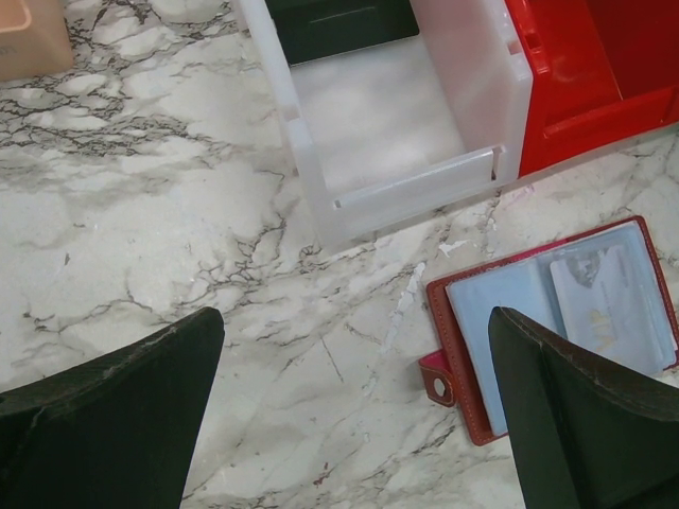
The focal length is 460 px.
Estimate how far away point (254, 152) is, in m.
0.273
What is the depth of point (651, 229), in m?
0.313
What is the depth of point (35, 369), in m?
0.246
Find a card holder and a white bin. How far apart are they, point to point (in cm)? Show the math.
Card holder: at (515, 283), depth ≈ 28.4 cm
White bin: at (404, 110), depth ≈ 28.8 cm
Gap across the image ≈ 12.8 cm
Depth gap = 28.8 - 28.4 = 0.4 cm
Total distance = sqrt(gap across the image^2 + depth gap^2) = sqrt(12.8^2 + 0.4^2) = 12.8 cm
